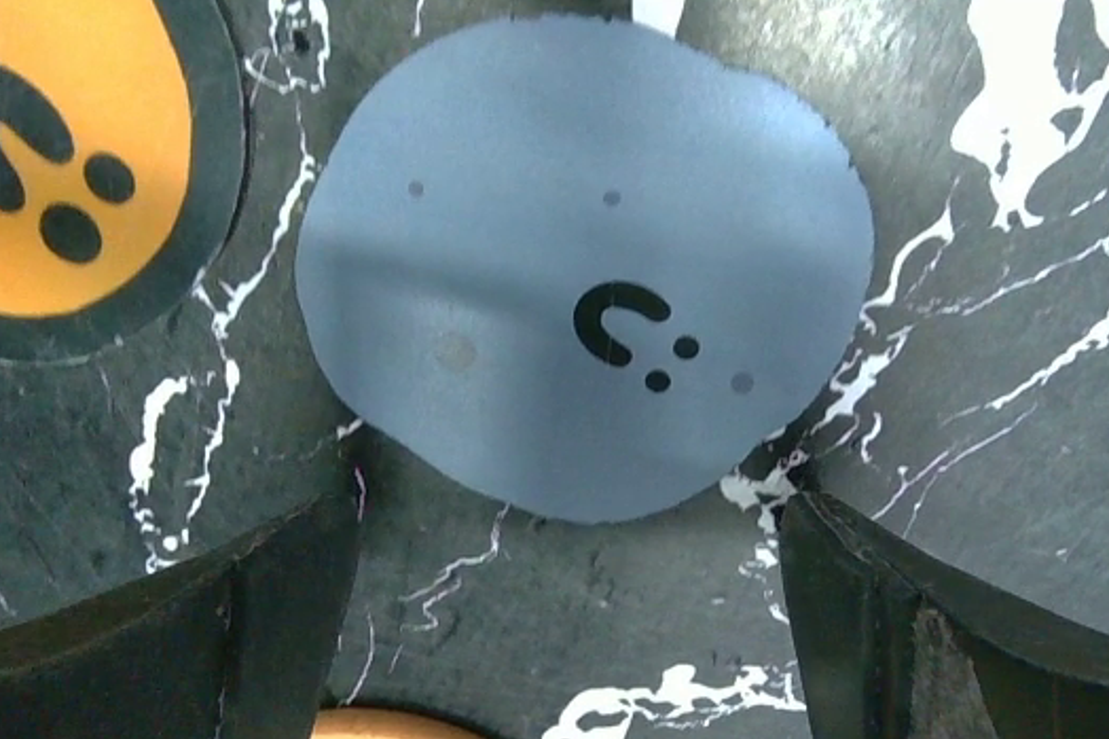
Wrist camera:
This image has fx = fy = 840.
The estimated width of the grey-blue coaster @ <585, 246> is 9 centimetres.
The range from the camera to the grey-blue coaster @ <585, 246> is 13 centimetres.
The dark-rimmed orange coaster @ <87, 70> is at a depth of 12 centimetres.
